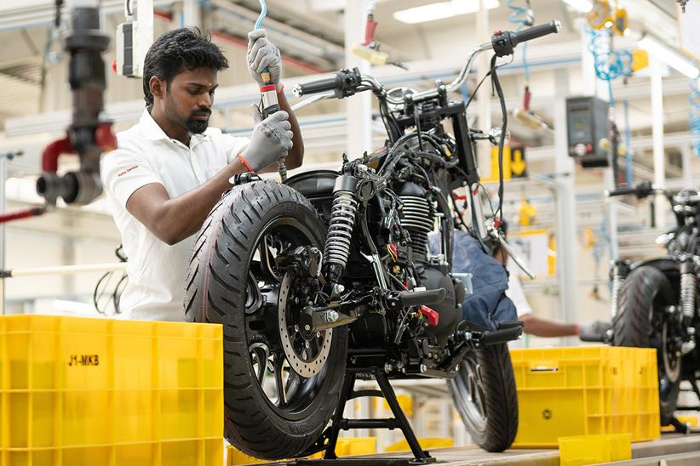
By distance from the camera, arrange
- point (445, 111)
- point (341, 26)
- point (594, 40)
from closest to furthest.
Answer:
point (445, 111) → point (594, 40) → point (341, 26)

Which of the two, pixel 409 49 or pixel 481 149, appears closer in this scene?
pixel 481 149

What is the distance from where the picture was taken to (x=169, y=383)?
2121mm

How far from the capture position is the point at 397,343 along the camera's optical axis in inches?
113

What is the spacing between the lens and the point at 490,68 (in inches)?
145

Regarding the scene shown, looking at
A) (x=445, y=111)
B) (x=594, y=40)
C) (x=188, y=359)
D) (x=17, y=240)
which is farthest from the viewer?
(x=17, y=240)

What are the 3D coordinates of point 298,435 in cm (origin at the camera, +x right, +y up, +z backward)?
(-13, -51, -247)

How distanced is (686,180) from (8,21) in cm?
778

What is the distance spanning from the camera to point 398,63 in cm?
446

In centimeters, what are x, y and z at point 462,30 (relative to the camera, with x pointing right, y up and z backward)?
(137, 247, -1202)

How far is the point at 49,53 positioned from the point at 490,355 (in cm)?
214

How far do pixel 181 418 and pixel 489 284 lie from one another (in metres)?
1.74

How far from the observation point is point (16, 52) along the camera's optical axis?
981cm

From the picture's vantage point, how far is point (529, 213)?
361 inches

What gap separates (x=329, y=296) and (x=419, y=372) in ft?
2.13

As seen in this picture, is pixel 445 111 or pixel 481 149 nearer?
pixel 445 111

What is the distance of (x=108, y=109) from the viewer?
26.7 feet

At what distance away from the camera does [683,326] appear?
5172mm

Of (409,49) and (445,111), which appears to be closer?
(445,111)

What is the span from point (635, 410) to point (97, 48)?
3.79 metres

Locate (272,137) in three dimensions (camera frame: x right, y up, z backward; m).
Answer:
(-0.21, 0.26, -2.66)

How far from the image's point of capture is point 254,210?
7.90ft

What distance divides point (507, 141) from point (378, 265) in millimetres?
1648
